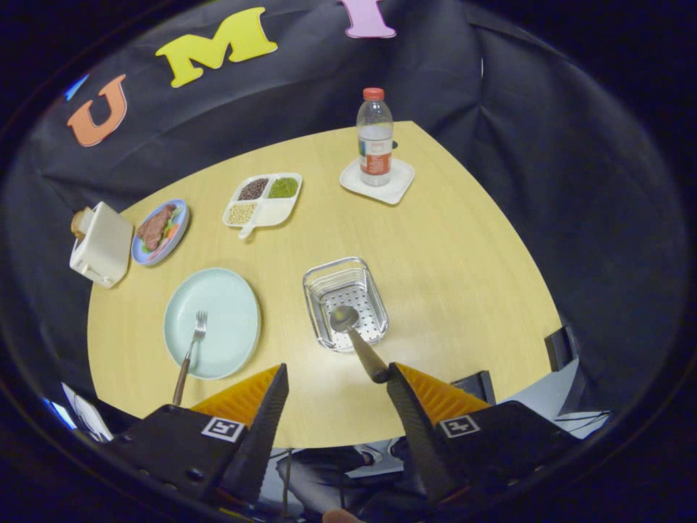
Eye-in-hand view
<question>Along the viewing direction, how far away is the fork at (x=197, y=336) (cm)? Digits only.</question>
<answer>31.0</answer>
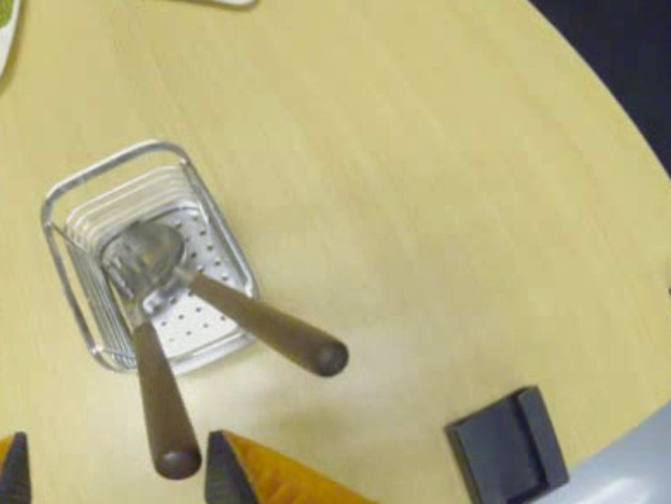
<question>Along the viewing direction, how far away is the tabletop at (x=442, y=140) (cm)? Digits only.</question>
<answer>33.9</answer>
